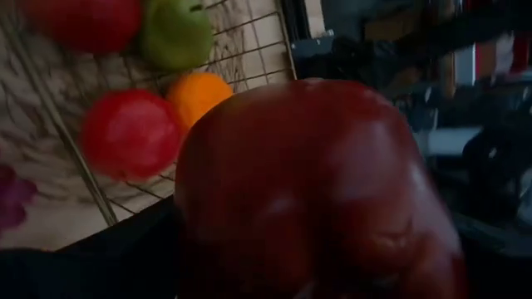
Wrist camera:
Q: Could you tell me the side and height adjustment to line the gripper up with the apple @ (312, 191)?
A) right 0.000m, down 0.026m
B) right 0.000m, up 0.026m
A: B
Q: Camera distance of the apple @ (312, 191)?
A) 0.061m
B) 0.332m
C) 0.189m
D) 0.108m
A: A
